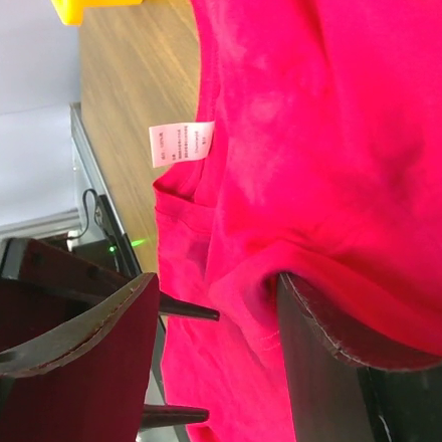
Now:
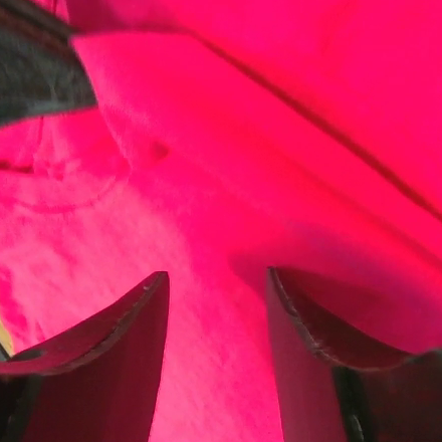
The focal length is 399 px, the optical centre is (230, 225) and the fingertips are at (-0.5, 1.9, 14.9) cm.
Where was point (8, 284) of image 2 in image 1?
[169, 275]
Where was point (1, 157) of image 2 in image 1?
[173, 186]
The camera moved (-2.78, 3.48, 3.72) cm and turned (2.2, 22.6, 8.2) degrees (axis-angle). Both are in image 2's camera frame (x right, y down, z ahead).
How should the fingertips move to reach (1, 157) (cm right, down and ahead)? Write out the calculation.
Same point in image 1: (173, 186)
Lens distortion: small
Corrected for the turn = (173, 186) rotated by (-2.2, -22.6, -8.2) degrees = (-11, 219)
Disparity in y = 219 - 157 = 62 px
Pixels from centre = 219 - 225 = -6 px
Depth = (focal length * move down - pixels from centre * move ahead) / disparity = (399 * 3.48 - (-6) * 3.72) / 62 = (1388.52 - (-22.32)) / 62 = 1410.84 / 62 = 22.8 cm
Right of the camera: about -13.3 cm
Down from the camera: about -3.9 cm
From the fingertips = (right, down, depth) - fingertips = (-13.3, -3.9, 22.8) - (-0.5, 1.9, 14.9) = (-12.8, -5.8, 7.9) cm
If I closed now, would that point be between the fingertips? no
